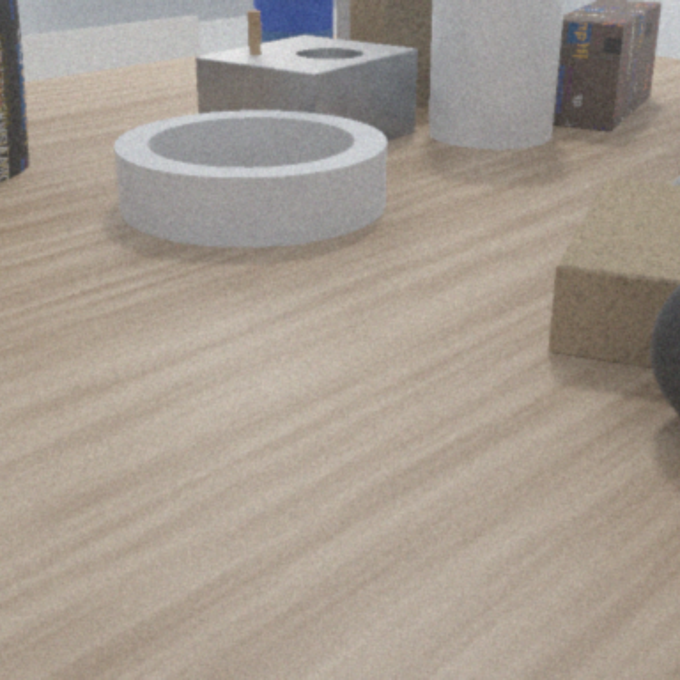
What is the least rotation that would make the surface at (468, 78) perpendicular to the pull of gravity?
90°
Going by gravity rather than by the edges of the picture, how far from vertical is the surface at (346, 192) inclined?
0°
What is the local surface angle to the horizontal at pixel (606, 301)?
90°
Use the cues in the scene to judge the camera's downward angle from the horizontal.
25°
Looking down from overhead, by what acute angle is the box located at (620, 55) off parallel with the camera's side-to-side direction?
64°
